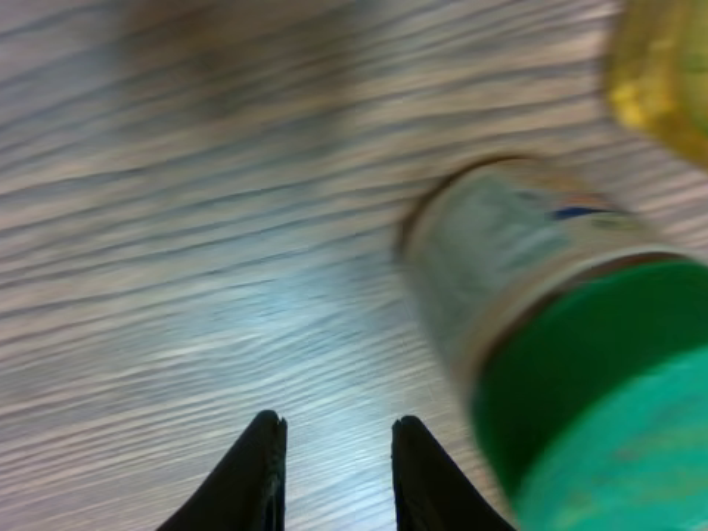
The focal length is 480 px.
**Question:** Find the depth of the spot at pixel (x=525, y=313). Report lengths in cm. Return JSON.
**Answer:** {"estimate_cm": 10.4}

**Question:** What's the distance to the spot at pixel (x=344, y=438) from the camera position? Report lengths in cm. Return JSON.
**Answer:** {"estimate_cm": 20.0}

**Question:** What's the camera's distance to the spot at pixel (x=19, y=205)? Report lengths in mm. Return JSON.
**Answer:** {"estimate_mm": 123}

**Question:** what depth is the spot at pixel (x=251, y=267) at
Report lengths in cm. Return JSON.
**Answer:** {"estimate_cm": 14.8}

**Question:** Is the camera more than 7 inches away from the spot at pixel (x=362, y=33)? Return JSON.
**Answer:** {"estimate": false}

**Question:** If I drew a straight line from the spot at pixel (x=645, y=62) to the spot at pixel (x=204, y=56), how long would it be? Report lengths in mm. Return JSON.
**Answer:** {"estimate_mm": 115}

